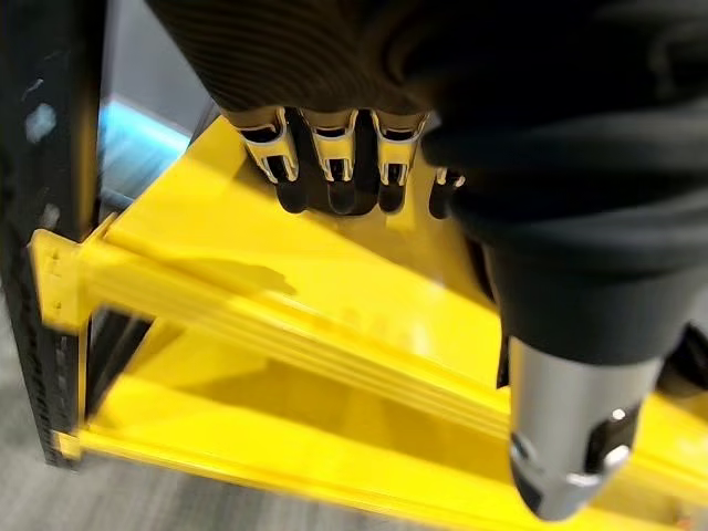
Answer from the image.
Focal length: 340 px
Estimate depth: the spot at (x=227, y=413). (in cm) Roughly is fine. 45
Tell me how far into the scene the spot at (x=391, y=454) sits, measured from the camera. (in cm) Roughly is fine. 53
Work out whether the spot at (x=38, y=478) or the spot at (x=93, y=195) is the more distant one. spot at (x=38, y=478)
Is the spot at (x=360, y=376) further away from the camera than the spot at (x=28, y=368)? Answer yes or no. no
